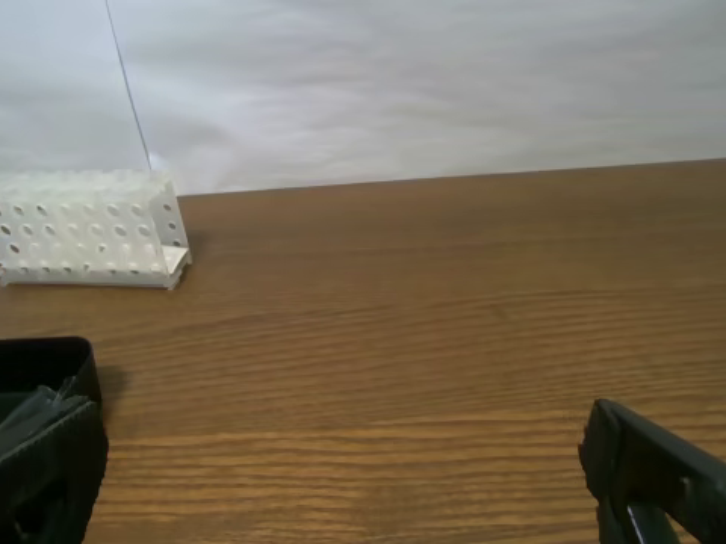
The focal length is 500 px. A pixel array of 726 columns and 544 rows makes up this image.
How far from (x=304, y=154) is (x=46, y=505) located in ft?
1.846

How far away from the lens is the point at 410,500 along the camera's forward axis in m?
0.265

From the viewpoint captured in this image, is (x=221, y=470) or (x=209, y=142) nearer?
(x=221, y=470)

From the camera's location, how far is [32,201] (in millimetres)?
418

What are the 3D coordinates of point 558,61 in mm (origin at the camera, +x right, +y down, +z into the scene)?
(222, -240, 574)

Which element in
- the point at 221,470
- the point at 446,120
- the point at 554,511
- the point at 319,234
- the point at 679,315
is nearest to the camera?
the point at 554,511

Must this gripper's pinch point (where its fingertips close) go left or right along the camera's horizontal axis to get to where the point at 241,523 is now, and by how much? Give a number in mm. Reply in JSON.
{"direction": "left", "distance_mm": 60}

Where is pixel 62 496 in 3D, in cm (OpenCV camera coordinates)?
(-5.3, 3.9, 8.4)

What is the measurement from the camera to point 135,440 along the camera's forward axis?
303mm

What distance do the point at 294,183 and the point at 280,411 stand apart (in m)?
0.373

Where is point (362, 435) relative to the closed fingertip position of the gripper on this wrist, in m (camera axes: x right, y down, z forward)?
(0.003, 0.069, 0.203)

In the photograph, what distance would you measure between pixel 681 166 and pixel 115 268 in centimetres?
67.3

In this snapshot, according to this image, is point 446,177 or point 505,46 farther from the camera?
point 446,177

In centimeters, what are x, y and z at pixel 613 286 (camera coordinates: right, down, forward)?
(21.2, 1.2, 42.7)

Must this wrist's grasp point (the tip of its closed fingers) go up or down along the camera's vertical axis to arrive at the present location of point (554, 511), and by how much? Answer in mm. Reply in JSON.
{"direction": "down", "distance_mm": 93}

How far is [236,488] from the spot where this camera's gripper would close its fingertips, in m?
0.207

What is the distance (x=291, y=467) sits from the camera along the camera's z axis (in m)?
0.285

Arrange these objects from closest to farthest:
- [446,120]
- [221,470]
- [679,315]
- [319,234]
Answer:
[221,470]
[679,315]
[319,234]
[446,120]

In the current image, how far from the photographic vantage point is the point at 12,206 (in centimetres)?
41.9

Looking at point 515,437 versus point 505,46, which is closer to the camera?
point 515,437

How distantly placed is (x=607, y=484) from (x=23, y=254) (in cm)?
51.0

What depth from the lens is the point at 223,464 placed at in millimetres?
286

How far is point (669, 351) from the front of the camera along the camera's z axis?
35.7cm

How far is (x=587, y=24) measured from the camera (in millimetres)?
555

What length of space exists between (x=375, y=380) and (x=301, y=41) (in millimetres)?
390

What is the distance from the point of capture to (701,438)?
295 mm

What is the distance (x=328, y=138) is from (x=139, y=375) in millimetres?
366
